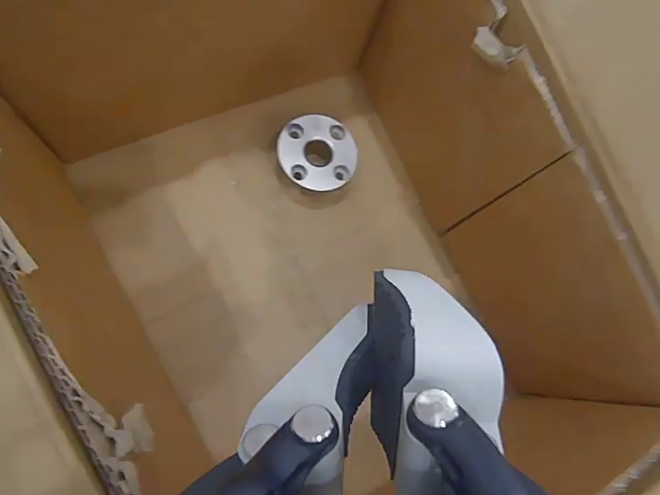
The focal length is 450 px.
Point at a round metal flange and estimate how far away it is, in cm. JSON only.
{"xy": [315, 149], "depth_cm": 31.9}
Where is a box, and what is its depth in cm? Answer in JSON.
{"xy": [652, 111], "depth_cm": 18.3}
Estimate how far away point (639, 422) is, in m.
0.228
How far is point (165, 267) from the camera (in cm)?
29.7
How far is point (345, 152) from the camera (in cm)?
31.8
